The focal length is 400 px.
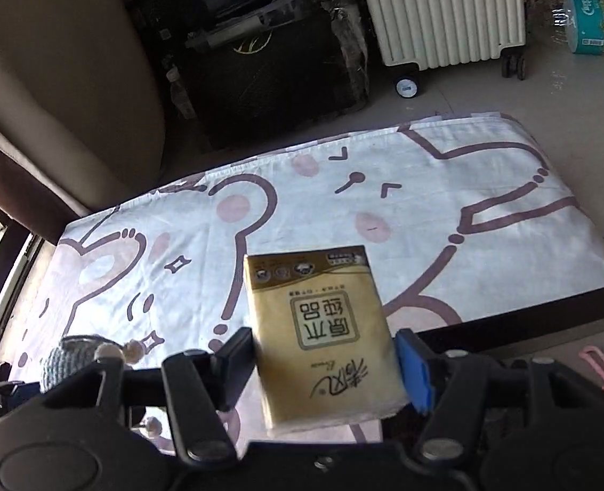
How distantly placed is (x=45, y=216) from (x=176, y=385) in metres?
0.666

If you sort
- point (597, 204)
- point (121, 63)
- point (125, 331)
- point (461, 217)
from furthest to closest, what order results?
point (121, 63) → point (597, 204) → point (125, 331) → point (461, 217)

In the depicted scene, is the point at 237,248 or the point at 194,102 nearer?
the point at 237,248

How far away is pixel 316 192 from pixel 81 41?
1.989 feet

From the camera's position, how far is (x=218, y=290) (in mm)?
396

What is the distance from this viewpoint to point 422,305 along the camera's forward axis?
0.311m

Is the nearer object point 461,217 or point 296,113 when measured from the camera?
point 461,217

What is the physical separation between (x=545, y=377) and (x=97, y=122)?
0.765 m

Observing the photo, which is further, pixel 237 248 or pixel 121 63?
pixel 121 63

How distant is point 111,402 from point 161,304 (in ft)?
1.178

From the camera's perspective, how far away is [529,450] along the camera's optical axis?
0.162 ft

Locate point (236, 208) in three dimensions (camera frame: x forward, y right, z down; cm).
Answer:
(47.3, -7.9, -4.5)

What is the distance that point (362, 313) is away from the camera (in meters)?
0.133

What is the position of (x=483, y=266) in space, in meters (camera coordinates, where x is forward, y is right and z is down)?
(0.314, 0.155, 0.018)

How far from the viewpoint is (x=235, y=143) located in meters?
0.874

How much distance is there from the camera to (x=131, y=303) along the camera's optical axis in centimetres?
42.9

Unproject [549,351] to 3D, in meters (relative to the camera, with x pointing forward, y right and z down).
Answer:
(0.237, 0.176, 0.077)

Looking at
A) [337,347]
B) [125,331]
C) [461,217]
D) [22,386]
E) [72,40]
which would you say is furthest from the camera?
[72,40]

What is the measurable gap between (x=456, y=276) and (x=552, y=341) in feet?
0.342

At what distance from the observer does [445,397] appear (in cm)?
7.1

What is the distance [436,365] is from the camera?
93 mm

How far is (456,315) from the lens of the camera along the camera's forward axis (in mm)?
294

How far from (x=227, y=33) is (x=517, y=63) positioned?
659 millimetres
